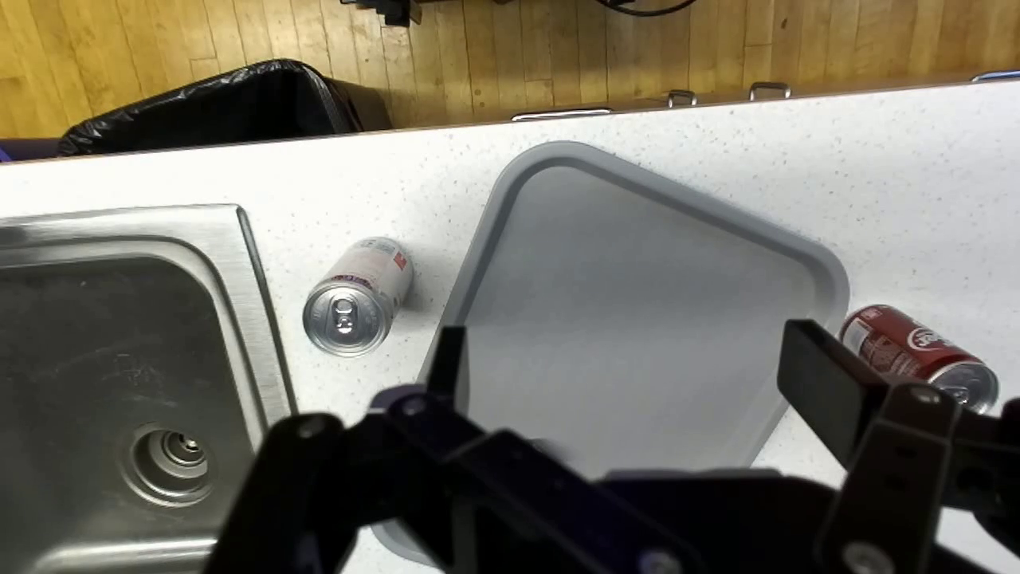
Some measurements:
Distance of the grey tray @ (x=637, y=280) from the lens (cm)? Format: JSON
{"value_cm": 47.7}
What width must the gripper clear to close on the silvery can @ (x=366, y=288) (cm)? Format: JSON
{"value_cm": 5.3}
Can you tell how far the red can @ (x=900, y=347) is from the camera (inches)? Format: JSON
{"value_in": 16.9}
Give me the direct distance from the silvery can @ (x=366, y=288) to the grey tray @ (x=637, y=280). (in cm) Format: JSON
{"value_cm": 22.2}
